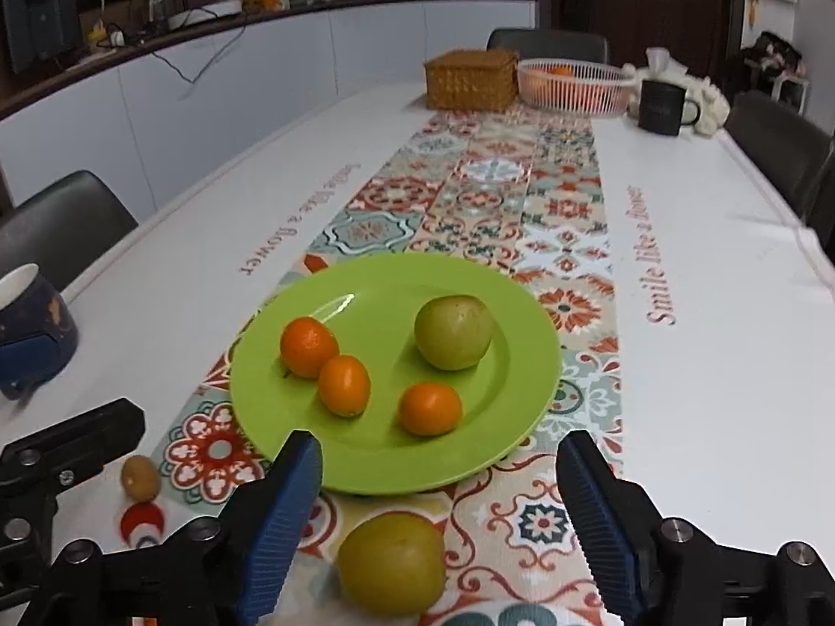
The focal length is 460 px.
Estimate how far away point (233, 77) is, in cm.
123.3
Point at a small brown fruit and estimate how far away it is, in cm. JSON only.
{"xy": [140, 476], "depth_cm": 21.9}
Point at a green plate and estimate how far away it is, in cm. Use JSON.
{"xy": [508, 420], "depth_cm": 25.5}
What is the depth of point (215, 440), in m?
0.27
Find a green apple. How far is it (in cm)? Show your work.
Location: (453, 330)
Endpoints: (414, 333), (494, 333)
Apparent size = 494 - 414 = 80 px
Actual size ≈ 5.0 cm
Distance from the camera = focal length × actual size / apparent size = 460 × 5.0 / 80 = 28.8 cm
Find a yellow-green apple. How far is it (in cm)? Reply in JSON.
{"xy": [393, 562], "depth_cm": 16.7}
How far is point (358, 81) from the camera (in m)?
1.88
